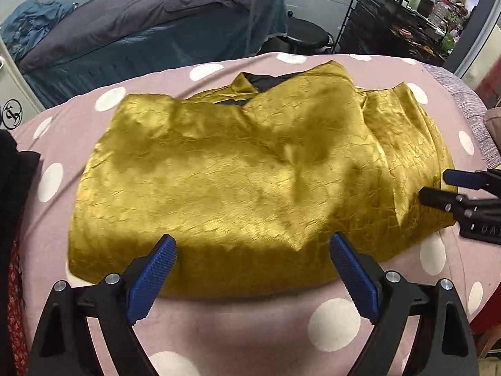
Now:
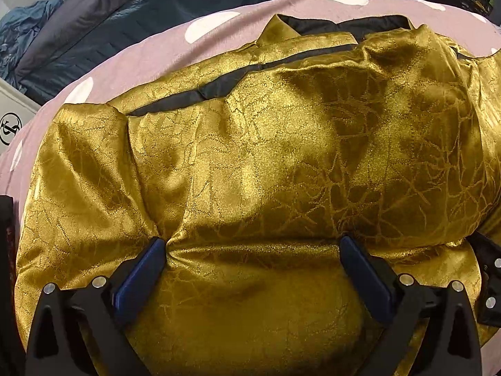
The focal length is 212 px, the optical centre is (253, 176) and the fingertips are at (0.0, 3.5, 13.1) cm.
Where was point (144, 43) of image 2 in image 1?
[163, 73]
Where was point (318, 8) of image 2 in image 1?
[270, 65]
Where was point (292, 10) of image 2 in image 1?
[252, 68]
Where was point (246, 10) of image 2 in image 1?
[227, 65]
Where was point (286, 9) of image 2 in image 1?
[249, 66]
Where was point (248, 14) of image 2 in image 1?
[228, 68]
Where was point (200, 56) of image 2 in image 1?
[198, 89]
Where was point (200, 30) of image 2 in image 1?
[200, 74]
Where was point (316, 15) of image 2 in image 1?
[265, 71]
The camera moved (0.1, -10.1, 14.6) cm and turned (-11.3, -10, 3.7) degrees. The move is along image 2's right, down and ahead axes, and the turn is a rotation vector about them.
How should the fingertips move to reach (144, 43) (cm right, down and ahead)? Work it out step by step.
Same point in image 1: (163, 73)
Lens distortion: too large to triangulate
Depth ~ 20.4 cm
Right of the camera ~ -13.8 cm
Down from the camera ~ -16.9 cm
From the fingertips = (right, down, depth) - fingertips = (-13.8, -16.9, 20.4) - (0.0, 3.5, 13.1) = (-13.8, -20.4, 7.3) cm
If I closed now, would that point be between the fingertips? no
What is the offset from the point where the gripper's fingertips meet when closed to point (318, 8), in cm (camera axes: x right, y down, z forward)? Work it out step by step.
Same point in image 1: (270, 65)
Lens distortion: too large to triangulate
Depth ~ 17.8 cm
Right of the camera ~ 7.6 cm
Down from the camera ~ -19.4 cm
From the fingertips = (right, down, depth) - fingertips = (7.6, -19.4, 17.8) - (0.0, 3.5, 13.1) = (7.6, -22.9, 4.7) cm
If I closed now, would that point be between the fingertips? no
